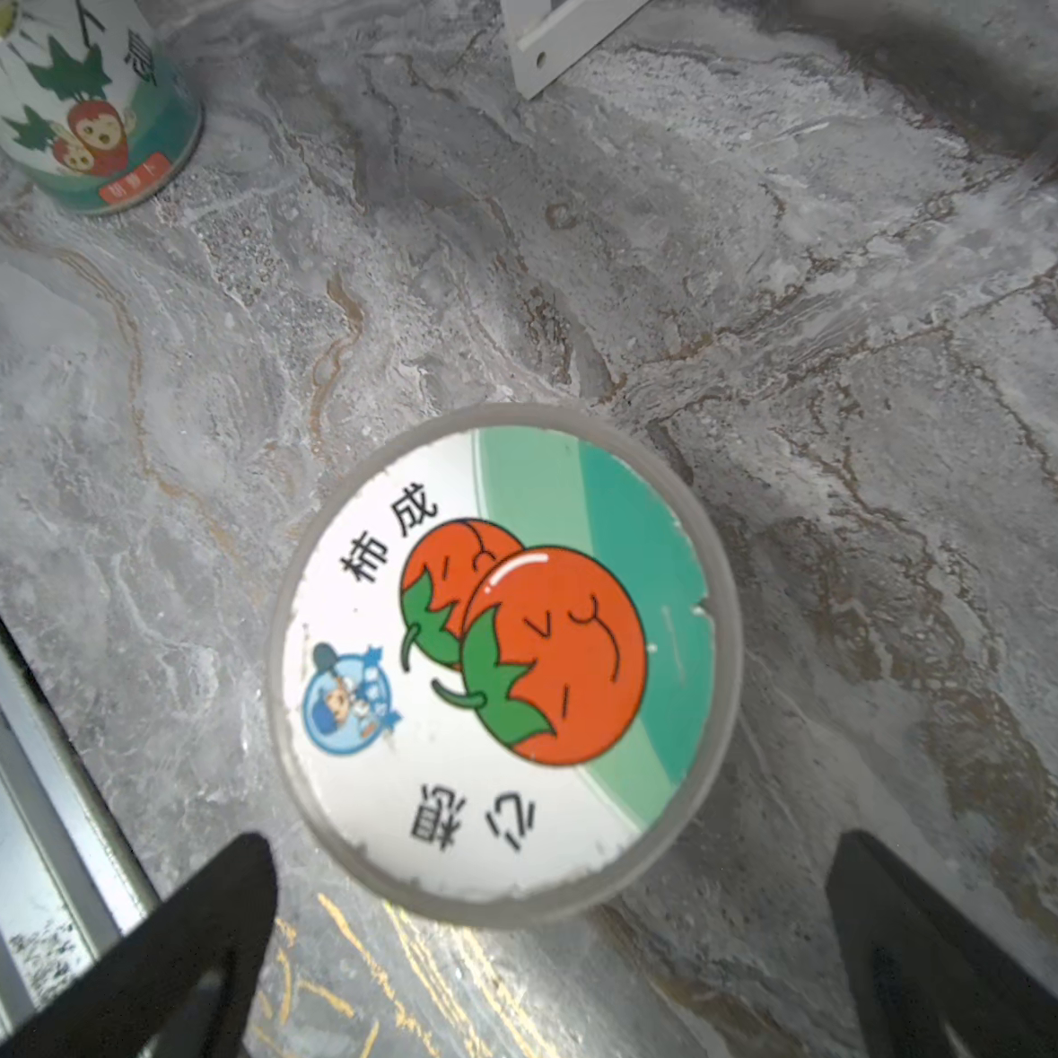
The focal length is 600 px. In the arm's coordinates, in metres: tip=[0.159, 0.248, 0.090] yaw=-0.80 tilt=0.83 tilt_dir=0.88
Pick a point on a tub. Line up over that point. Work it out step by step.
Tub: pixel (503, 654)
Where the gripper would land: (562, 870)
Offset right in the image ≈ -0.009 m
Offset up in the image ≈ 0.031 m
Image right, in the arm's axes = (cos(yaw), sin(yaw)) = (cos(-0.80), sin(-0.80)) = (0.697, -0.717)
Image up, in the arm's axes = (-sin(yaw), cos(yaw)) = (0.717, 0.697)
Move = offset right × image right + offset up × image up = -0.009 × (0.697, -0.717) + 0.031 × (0.717, 0.697) = (0.016, 0.028) m
Goal = tip + move = (0.159, 0.248) + (0.016, 0.028) = (0.175, 0.276) m
Length of the move = √(0.016² + 0.028²) = 0.032 m
Already lined up (within 0.02 m)? 0.032 ≥ 0.02, so no
